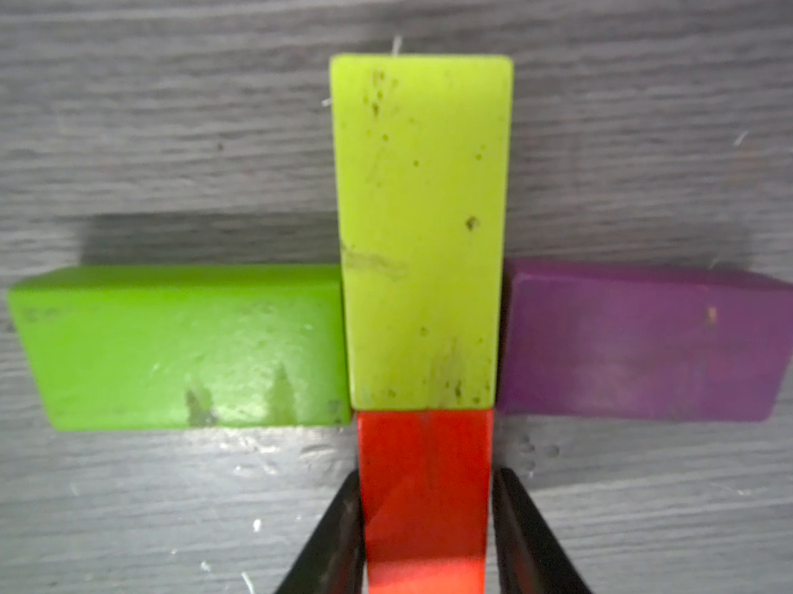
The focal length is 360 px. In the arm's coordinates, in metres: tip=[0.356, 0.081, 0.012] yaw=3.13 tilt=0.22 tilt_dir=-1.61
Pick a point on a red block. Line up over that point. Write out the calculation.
Red block: at (423, 519)
Spot straight below the gripper: (441, 486)
Error right in the image ≈ -0.004 m
Error up in the image ≈ 0.007 m (measured parallel to the ground, though from here the point appears below the landing spot)
Image right, in the arm's axes = (cos(yaw), sin(yaw)) = (cos(3.13), sin(3.13)) = (-1.000, 0.012)
Image up, in the arm's axes = (-sin(yaw), cos(yaw)) = (-0.012, -1.000)
Move = error right × image right + error up × image up = -0.004 × (-1.000, 0.012) + 0.007 × (-0.012, -1.000) = (0.004, -0.007) m
Goal = tip + move = (0.356, 0.081) + (0.004, -0.007) = (0.360, 0.074) m
Distance to move = √(0.004² + (-0.007)²) = 0.008 m
Already lined up (within 0.02 m)? 0.008 < 0.02, so yes
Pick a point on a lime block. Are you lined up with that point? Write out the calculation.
Lime block: at (421, 222)
Spot straight below the gripper: (441, 486)
Error right in the image ≈ -0.004 m
Error up in the image ≈ 0.066 m
Image right, in the arm's axes = (cos(yaw), sin(yaw)) = (cos(3.13), sin(3.13)) = (-1.000, 0.012)
Image up, in the arm's axes = (-sin(yaw), cos(yaw)) = (-0.012, -1.000)
Move = error right × image right + error up × image up = -0.004 × (-1.000, 0.012) + 0.066 × (-0.012, -1.000) = (0.003, -0.066) m
Goal = tip + move = (0.356, 0.081) + (0.003, -0.066) = (0.359, 0.015) m
Distance to move = √(0.003² + (-0.066)²) = 0.066 m
Lined up (within 0.02 m)? 0.066 ≥ 0.02, so no
